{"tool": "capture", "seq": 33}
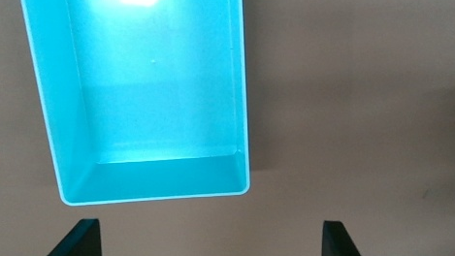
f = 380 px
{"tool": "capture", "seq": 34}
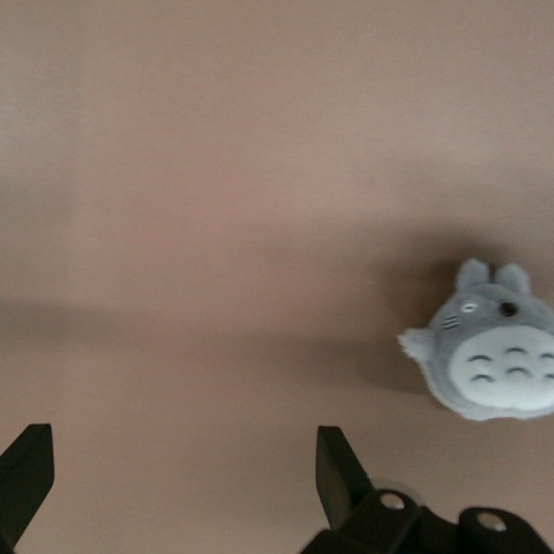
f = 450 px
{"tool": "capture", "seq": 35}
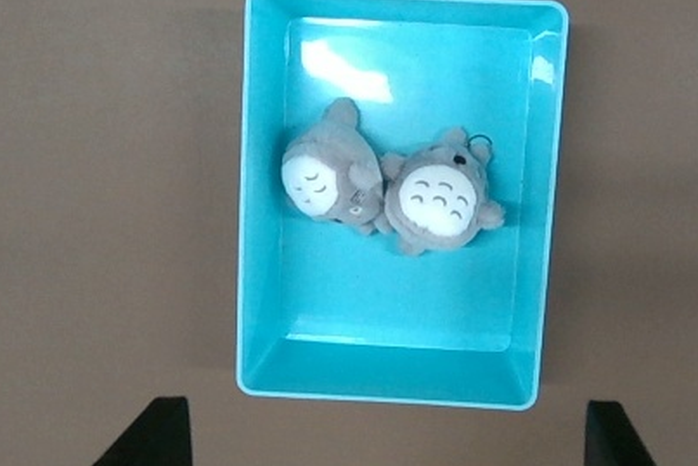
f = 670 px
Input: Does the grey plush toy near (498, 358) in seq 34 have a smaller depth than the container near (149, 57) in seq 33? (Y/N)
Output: Y.
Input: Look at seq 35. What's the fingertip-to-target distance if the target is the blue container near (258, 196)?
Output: ~413 millimeters.
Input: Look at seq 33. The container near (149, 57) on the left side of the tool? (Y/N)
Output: Y.
